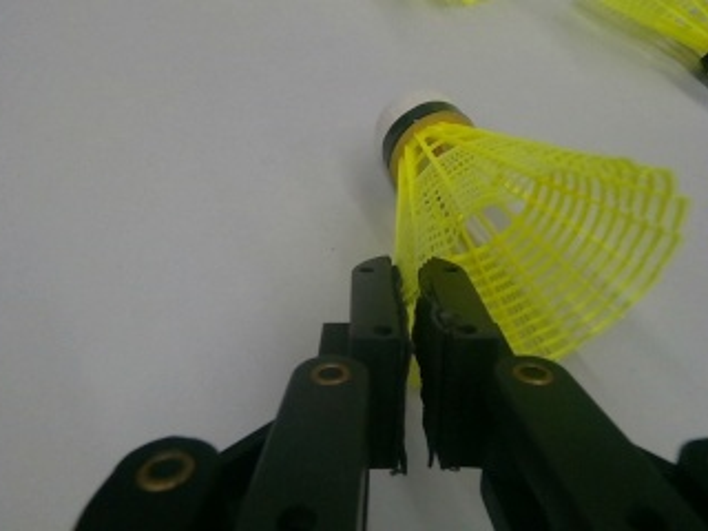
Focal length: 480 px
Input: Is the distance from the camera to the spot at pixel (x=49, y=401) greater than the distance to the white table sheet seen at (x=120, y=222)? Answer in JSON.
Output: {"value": false}
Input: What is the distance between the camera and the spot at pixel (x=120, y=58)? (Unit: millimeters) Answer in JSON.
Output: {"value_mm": 168}
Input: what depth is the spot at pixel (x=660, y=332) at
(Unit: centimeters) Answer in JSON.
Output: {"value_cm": 13.0}
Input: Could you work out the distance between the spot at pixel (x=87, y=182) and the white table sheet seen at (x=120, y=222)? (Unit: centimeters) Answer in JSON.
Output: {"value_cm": 1.8}
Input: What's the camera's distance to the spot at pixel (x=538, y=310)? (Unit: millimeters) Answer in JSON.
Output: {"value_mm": 117}
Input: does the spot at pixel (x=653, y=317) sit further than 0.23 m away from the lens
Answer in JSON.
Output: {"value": false}
